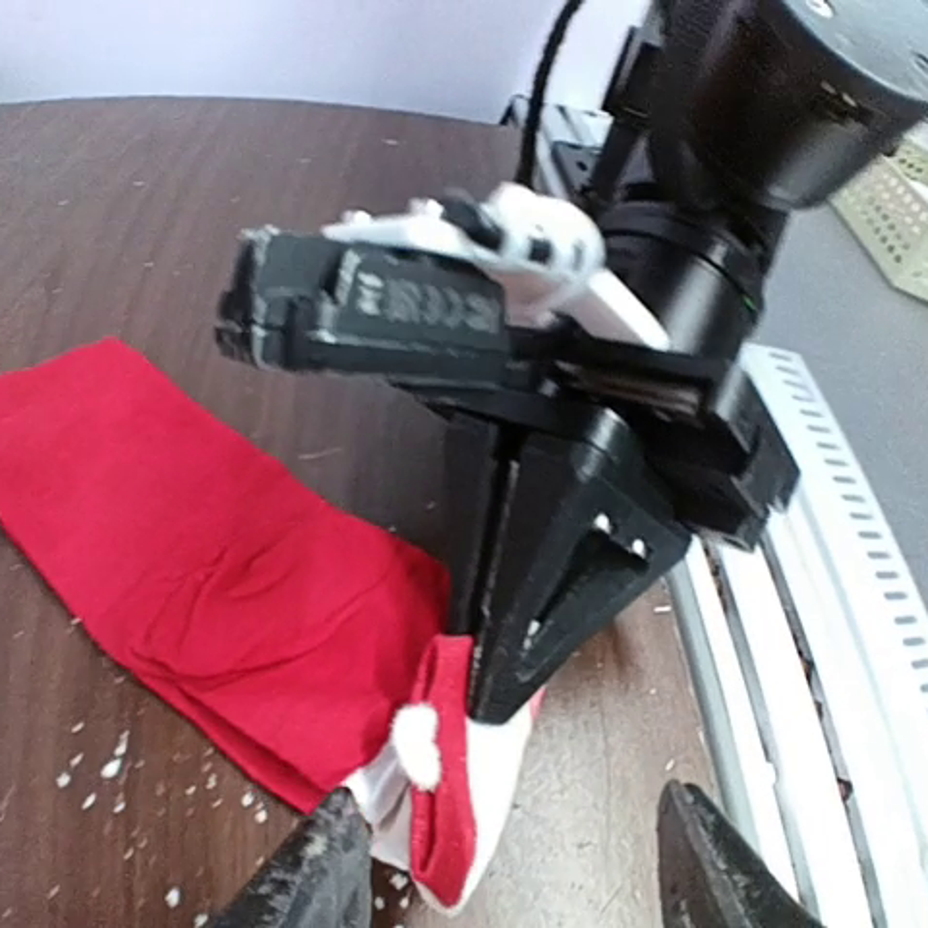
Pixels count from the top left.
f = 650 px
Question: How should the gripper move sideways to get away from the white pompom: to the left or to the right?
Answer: right

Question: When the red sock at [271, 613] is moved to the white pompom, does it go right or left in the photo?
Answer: right

